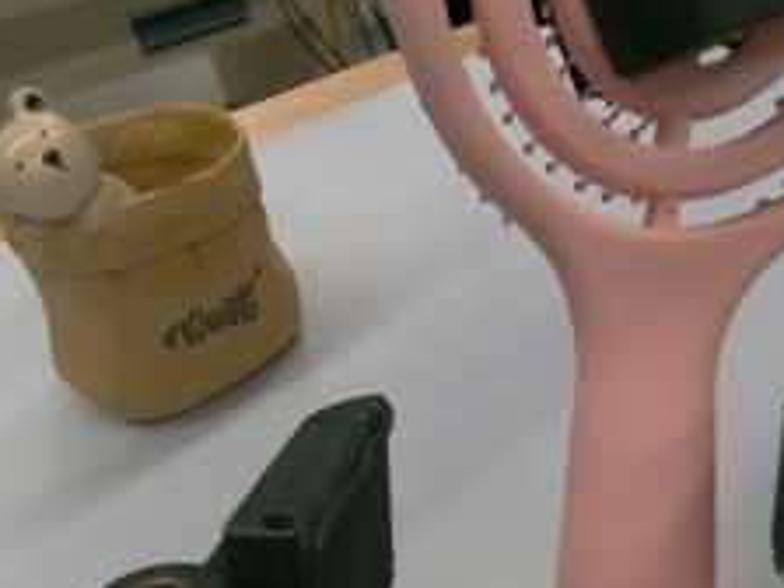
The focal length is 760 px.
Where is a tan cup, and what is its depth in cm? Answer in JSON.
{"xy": [166, 288], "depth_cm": 23.0}
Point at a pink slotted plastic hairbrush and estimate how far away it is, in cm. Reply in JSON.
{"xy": [659, 271], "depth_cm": 10.1}
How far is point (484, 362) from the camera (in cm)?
27.3
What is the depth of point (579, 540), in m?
0.107
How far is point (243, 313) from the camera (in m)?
0.252
